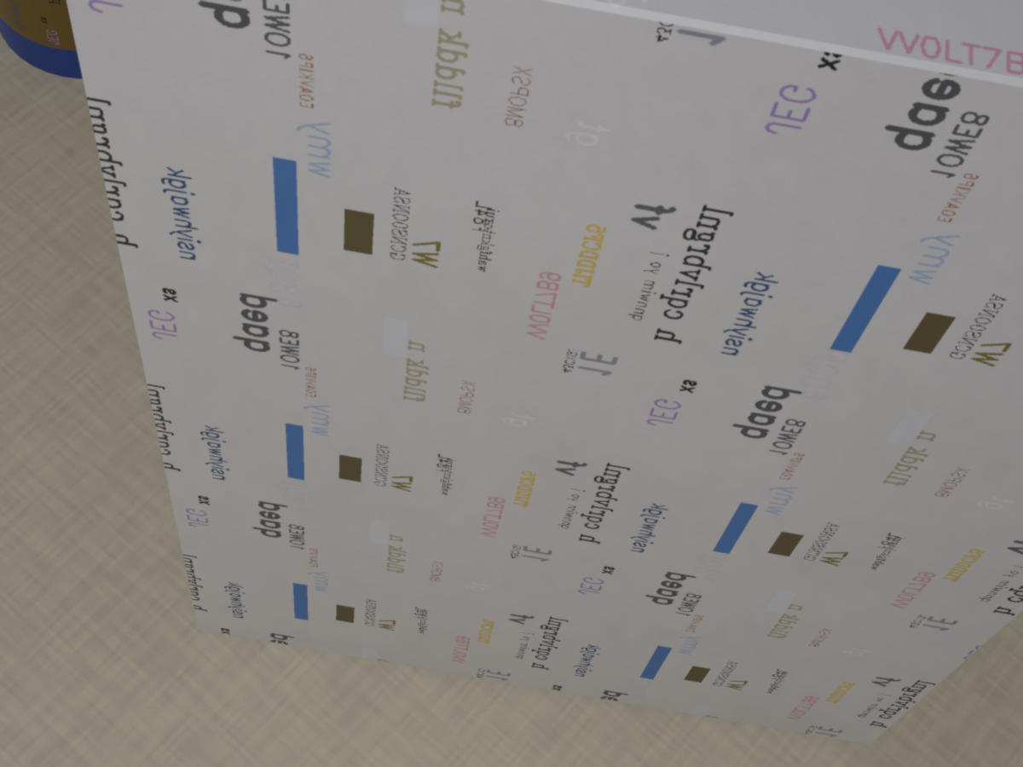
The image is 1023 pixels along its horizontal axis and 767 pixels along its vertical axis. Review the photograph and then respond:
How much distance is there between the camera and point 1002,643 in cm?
49.2

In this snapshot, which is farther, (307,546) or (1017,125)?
(307,546)

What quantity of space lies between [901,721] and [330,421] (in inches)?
8.89

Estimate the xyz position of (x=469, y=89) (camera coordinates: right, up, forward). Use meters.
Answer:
(-0.006, 0.041, 0.232)

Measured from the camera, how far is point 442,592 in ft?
1.354

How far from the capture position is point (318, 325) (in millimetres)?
299

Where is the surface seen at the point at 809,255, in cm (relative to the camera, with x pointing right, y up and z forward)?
(4.6, 2.0, 25.6)

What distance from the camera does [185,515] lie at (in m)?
0.391

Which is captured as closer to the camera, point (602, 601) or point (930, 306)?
point (930, 306)

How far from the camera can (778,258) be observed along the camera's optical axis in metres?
0.258

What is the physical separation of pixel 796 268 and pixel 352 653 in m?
0.244

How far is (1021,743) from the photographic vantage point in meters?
0.478

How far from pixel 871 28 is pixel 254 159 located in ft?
0.315

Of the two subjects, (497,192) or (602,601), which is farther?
(602,601)

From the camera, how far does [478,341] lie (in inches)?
11.64

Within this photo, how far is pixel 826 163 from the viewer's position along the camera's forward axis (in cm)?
23.5

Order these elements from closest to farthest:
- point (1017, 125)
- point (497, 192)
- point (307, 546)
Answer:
point (1017, 125)
point (497, 192)
point (307, 546)

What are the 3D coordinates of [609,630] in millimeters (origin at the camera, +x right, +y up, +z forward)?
(25, -63, 419)

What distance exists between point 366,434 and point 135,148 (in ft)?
0.319

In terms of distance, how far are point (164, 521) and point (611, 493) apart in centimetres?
18.4

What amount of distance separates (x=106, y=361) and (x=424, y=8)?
1.016ft

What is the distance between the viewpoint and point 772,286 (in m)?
0.266

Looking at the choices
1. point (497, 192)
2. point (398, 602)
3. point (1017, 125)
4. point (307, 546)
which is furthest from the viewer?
point (398, 602)
